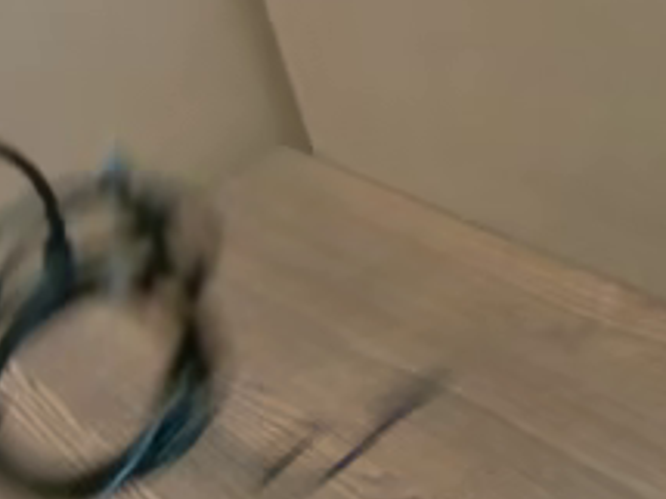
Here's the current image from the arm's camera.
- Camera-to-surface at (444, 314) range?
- The camera is 85.0 centimeters from the surface at (444, 314).
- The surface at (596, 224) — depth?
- Around 80.2 centimeters.
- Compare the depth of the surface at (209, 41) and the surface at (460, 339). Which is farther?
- The surface at (209, 41) is deeper.
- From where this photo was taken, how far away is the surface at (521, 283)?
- Estimated at 85.0 centimeters.
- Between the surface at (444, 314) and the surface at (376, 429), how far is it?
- About 13.5 centimeters.
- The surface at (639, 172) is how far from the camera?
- 73.0 centimeters, roughly.
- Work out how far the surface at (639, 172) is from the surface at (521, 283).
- Looks like 16.2 centimeters.
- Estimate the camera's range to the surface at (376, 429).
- Maybe 76.3 centimeters.
